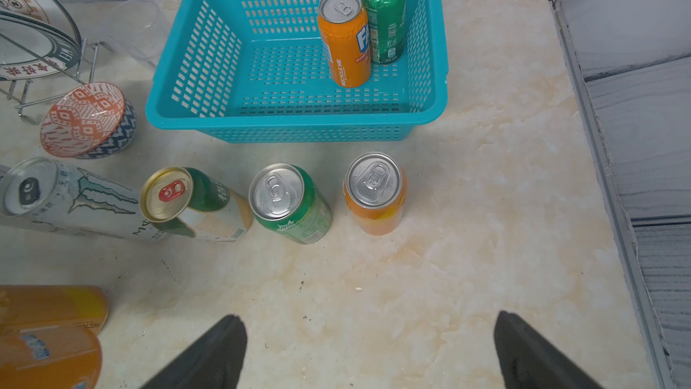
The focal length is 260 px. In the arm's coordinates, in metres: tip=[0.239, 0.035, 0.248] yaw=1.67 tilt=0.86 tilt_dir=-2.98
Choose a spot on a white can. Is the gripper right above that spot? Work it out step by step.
White can: pixel (58, 198)
Where the gripper would land: (386, 297)
Error right in the image ≈ -0.287 m
Error up in the image ≈ 0.075 m
Image right, in the arm's axes = (cos(yaw), sin(yaw)) = (cos(1.67), sin(1.67)) = (-0.099, 0.995)
Image up, in the arm's axes = (-sin(yaw), cos(yaw)) = (-0.995, -0.099)
Move = error right * image right + error up * image up = -0.287 * (-0.099, 0.995) + 0.075 * (-0.995, -0.099) = (-0.046, -0.293) m
Goal = tip + move = (0.239, 0.035) + (-0.046, -0.293) = (0.193, -0.258) m
Distance to move = sqrt((-0.046)^2 + (-0.293)^2) = 0.297 m
Lined up (within 0.02 m)? 0.297 >= 0.02, so no
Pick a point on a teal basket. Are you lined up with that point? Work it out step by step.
Teal basket: pixel (244, 84)
Where the gripper would land: (386, 297)
Error right in the image ≈ -0.232 m
Error up in the image ≈ 0.296 m
Image right, in the arm's axes = (cos(yaw), sin(yaw)) = (cos(1.67), sin(1.67)) = (-0.099, 0.995)
Image up, in the arm's axes = (-sin(yaw), cos(yaw)) = (-0.995, -0.099)
Move = error right * image right + error up * image up = -0.232 * (-0.099, 0.995) + 0.296 * (-0.995, -0.099) = (-0.272, -0.260) m
Goal = tip + move = (0.239, 0.035) + (-0.272, -0.260) = (-0.033, -0.225) m
Distance to move = sqrt((-0.272)^2 + (-0.260)^2) = 0.376 m
Lined up (within 0.02 m)? 0.376 >= 0.02, so no
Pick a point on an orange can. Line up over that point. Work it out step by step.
Orange can: pixel (343, 20)
Where the gripper would land: (386, 297)
Error right in the image ≈ -0.046 m
Error up in the image ≈ 0.284 m
Image right, in the arm's axes = (cos(yaw), sin(yaw)) = (cos(1.67), sin(1.67)) = (-0.099, 0.995)
Image up, in the arm's axes = (-sin(yaw), cos(yaw)) = (-0.995, -0.099)
Move = error right * image right + error up * image up = -0.046 * (-0.099, 0.995) + 0.284 * (-0.995, -0.099) = (-0.278, -0.074) m
Goal = tip + move = (0.239, 0.035) + (-0.278, -0.074) = (-0.039, -0.039) m
Distance to move = sqrt((-0.278)^2 + (-0.074)^2) = 0.288 m
Lined up already (within 0.02 m)? 0.288 >= 0.02, so no
